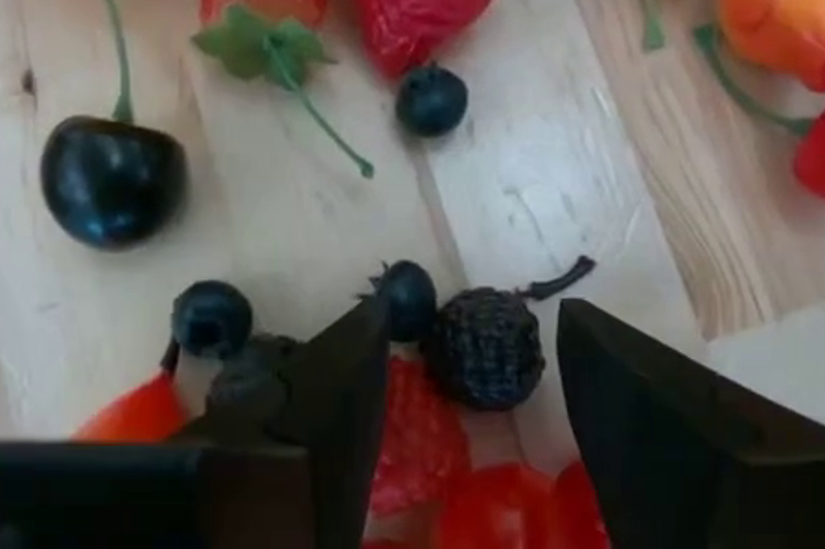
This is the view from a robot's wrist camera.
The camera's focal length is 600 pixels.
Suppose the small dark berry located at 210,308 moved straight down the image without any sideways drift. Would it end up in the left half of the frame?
Yes
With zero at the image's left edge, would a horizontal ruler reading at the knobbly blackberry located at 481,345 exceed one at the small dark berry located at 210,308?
Yes
